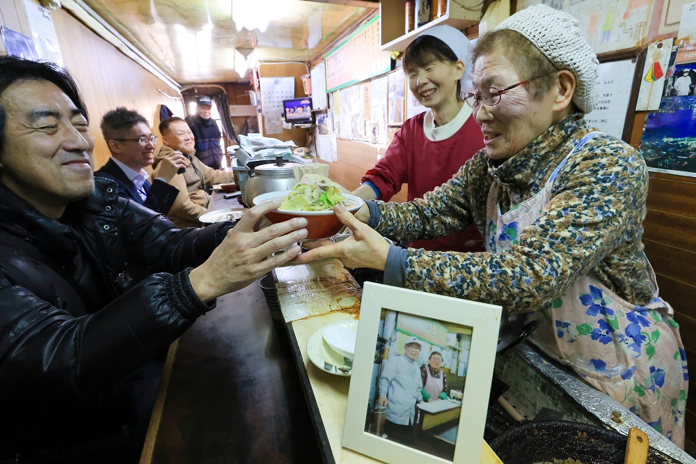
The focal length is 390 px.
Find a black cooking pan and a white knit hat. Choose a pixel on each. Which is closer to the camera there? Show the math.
Black cooking pan: at (564, 444), depth: about 68.6 cm
White knit hat: at (559, 47), depth: about 79.0 cm
Compare the depths: 68.6 < 79.0
Answer: black cooking pan
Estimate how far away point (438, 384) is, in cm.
57.4
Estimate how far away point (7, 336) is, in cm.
70.7
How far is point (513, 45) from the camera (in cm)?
83.2
